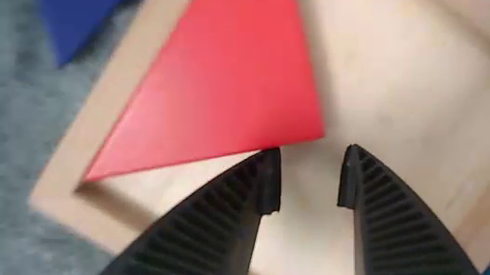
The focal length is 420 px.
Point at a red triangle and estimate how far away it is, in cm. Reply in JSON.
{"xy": [228, 87], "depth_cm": 12.8}
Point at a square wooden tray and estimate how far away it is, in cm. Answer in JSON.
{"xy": [439, 77], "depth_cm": 13.0}
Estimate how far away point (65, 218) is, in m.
0.13
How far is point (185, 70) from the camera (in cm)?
12.8
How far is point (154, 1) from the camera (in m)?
0.12
